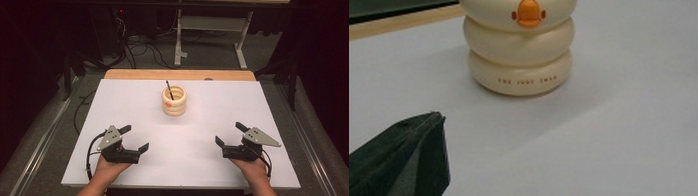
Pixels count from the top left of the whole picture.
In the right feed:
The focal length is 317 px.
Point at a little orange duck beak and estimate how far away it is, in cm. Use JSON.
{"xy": [528, 12], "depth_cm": 24.0}
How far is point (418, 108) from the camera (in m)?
0.275
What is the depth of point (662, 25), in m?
0.470
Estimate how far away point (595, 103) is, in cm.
29.9
